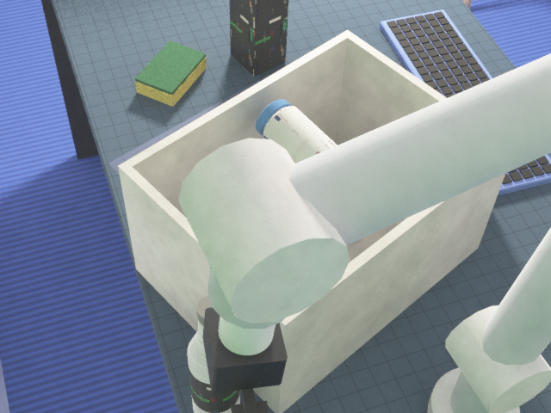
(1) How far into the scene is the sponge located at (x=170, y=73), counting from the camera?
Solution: around 4.6 feet
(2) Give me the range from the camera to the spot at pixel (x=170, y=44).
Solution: around 4.7 feet
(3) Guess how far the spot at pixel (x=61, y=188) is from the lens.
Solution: around 7.2 feet
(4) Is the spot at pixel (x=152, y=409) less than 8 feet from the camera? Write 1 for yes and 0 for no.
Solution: 1
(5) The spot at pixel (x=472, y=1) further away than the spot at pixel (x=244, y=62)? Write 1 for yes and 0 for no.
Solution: 1
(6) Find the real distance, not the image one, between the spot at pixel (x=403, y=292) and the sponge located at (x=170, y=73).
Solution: around 1.9 feet
